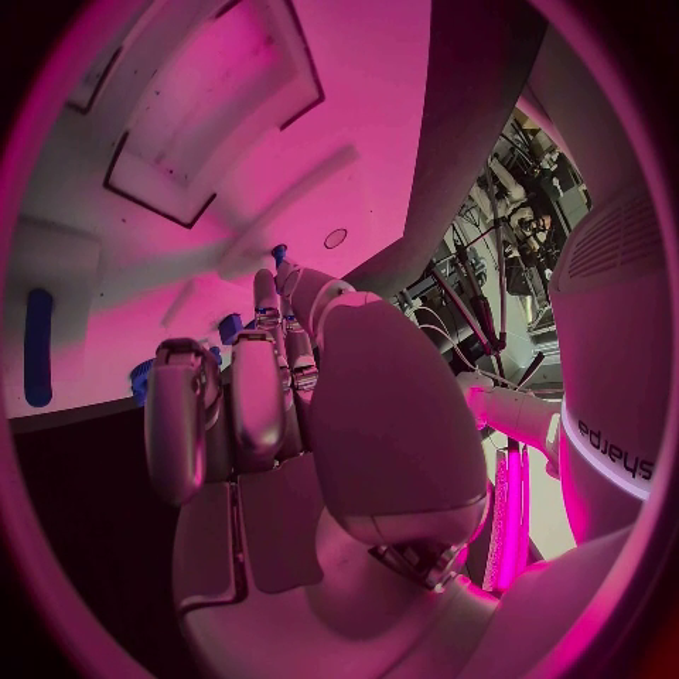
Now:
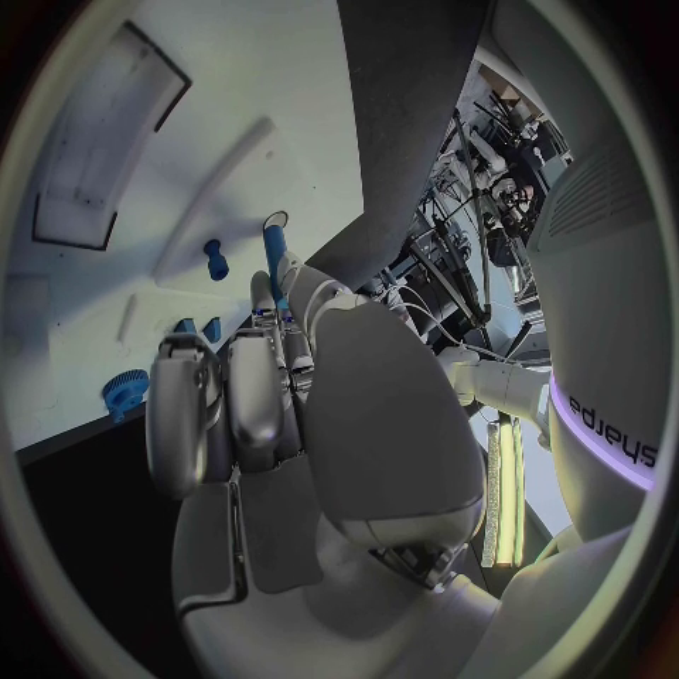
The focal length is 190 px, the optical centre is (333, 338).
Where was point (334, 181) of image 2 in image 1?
[387, 208]
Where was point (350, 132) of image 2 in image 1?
[409, 168]
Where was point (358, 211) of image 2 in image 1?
[399, 235]
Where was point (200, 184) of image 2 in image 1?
[286, 190]
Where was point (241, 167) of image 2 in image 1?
[324, 183]
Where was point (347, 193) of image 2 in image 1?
[394, 218]
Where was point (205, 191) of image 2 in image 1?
[290, 197]
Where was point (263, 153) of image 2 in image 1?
[344, 175]
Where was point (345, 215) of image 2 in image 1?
[388, 237]
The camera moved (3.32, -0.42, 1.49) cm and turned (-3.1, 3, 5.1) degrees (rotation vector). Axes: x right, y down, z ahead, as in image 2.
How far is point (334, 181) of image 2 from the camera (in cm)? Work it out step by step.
Match in image 1: (387, 208)
Lens distortion: too large to triangulate
Depth ≈ 14.3 cm
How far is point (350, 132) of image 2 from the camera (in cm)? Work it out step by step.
Match in image 1: (409, 168)
Lens distortion: too large to triangulate
Depth ≈ 10.5 cm
